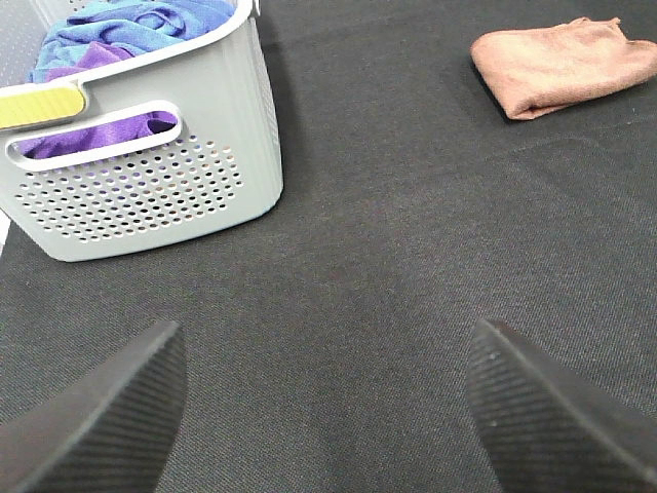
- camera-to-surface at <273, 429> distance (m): 0.35
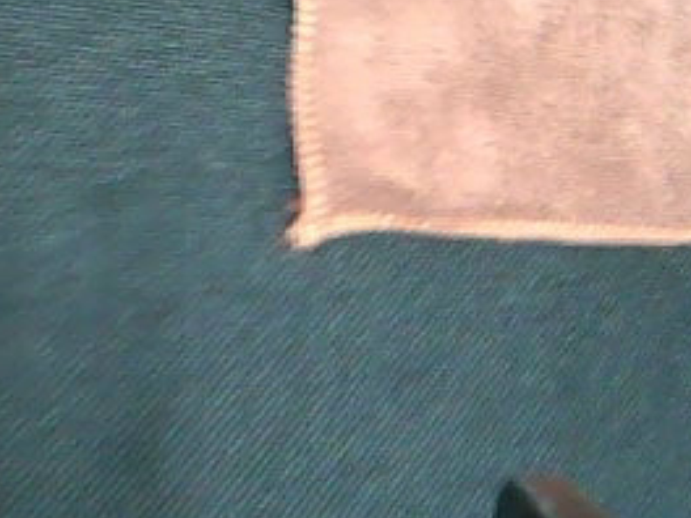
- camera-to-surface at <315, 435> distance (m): 0.27
